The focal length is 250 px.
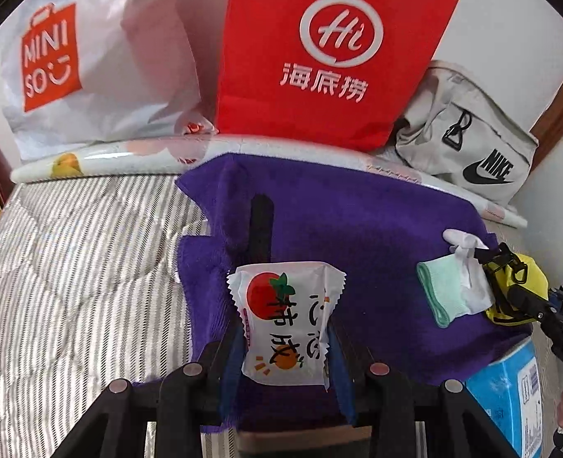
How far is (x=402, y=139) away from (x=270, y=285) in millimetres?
337

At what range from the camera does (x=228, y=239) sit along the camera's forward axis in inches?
6.44

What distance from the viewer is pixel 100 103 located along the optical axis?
16.4 centimetres

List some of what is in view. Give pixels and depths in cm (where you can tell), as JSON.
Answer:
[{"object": "red paper bag", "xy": [331, 52], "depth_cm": 21.2}, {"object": "white plastic bag", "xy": [83, 73]}, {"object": "white snack packet", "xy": [285, 300], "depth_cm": 11.1}, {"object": "blue box", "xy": [508, 395]}, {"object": "flat black strip", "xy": [260, 226], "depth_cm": 21.4}, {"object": "yellow pouch", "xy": [533, 275]}]

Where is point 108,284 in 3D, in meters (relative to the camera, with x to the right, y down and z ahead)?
(-0.137, 0.040, 0.163)

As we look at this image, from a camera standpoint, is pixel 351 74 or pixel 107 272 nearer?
pixel 107 272

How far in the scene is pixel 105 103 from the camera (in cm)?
16.8

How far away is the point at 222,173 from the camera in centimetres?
20.1

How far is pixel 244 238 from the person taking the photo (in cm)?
19.2

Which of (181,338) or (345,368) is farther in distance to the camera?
(181,338)

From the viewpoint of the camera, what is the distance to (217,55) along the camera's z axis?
0.232m

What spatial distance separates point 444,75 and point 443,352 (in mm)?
335

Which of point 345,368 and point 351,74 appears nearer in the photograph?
point 345,368

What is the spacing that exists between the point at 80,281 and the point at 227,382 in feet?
0.558

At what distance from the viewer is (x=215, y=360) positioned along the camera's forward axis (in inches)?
3.17

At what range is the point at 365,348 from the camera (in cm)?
8.6

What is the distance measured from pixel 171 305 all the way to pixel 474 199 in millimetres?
418

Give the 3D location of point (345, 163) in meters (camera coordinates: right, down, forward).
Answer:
(0.065, -0.068, 0.249)
